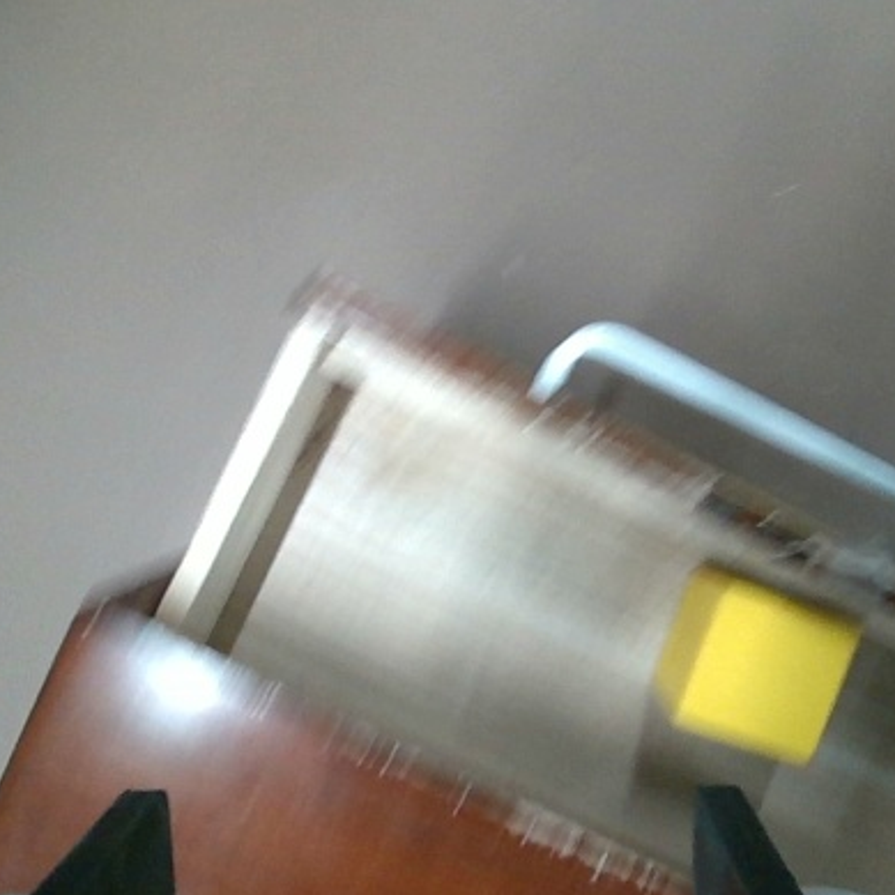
Work out how far left or right the yellow block seen at (751, 670) is from the claw. Measure in cm. Just the number. Count right as positive. 10.0
Project the fingertip-to-yellow block seen at (751, 670) vector onto the approach axis: how long is it in cm? Just the number. 13.8
